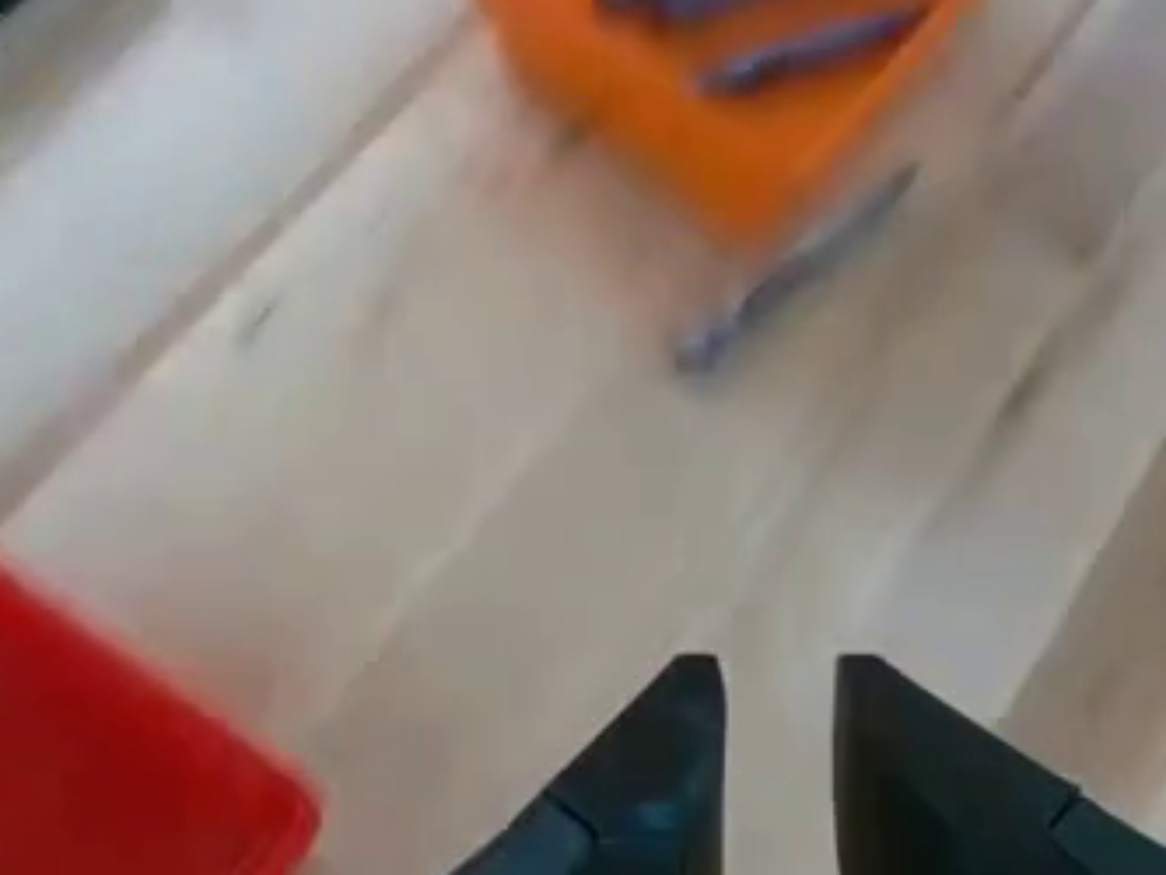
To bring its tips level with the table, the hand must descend 16.7 centimeters.
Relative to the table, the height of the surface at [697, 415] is 0.0 centimeters.
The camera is 27.5 centimeters above the table.
